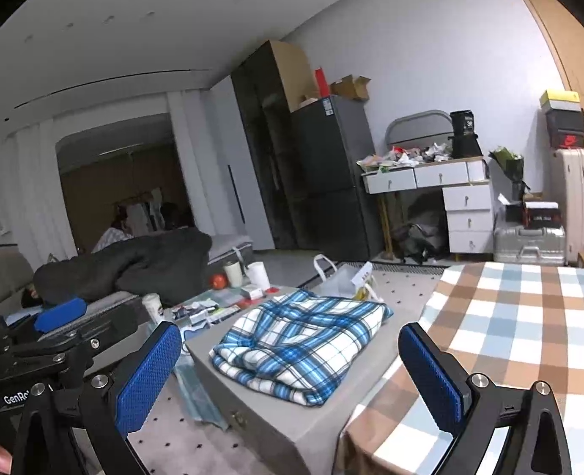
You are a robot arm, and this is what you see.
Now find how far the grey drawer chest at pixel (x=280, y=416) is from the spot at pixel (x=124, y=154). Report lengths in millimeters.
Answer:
3424
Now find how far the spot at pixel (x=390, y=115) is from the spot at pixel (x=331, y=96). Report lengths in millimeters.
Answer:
525
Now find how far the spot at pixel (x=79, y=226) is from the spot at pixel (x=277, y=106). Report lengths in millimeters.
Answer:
2565
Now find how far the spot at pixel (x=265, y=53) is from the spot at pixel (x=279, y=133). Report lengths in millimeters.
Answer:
774
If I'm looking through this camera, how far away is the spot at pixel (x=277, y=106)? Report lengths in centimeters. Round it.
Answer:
196
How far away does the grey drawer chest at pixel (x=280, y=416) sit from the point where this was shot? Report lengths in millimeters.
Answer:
245
